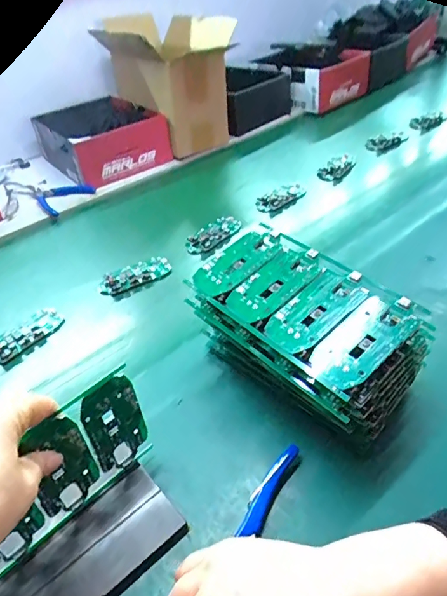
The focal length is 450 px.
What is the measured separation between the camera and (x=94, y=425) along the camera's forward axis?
33.5 centimetres

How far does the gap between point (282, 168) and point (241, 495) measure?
3.327 feet

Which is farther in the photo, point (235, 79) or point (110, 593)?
point (235, 79)

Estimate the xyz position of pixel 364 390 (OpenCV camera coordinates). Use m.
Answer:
(0.107, 0.070, 0.342)

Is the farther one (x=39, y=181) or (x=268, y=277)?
(x=39, y=181)

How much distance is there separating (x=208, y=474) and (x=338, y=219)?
409 mm

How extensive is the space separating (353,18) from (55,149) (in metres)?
0.799

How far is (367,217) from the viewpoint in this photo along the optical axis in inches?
27.01

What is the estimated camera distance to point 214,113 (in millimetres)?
851

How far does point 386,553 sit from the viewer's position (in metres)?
0.273

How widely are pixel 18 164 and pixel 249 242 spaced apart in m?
0.679

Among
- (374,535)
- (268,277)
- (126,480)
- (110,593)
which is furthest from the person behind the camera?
(268,277)

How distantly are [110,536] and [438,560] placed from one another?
227 millimetres

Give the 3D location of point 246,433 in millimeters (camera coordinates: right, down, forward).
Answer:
(21, 125, 417)

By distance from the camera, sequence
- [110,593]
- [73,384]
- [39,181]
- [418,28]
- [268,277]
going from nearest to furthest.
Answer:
[110,593]
[268,277]
[73,384]
[39,181]
[418,28]

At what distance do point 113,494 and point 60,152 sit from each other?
25.72 inches

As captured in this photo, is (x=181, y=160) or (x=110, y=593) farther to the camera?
(x=181, y=160)

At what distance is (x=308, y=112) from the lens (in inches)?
39.38

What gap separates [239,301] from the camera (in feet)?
1.320

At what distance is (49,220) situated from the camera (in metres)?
0.750

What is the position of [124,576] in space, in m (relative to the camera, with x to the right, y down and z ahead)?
(-0.071, 0.199, 0.323)

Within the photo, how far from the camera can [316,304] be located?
1.271 ft

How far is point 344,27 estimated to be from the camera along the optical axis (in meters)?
1.133
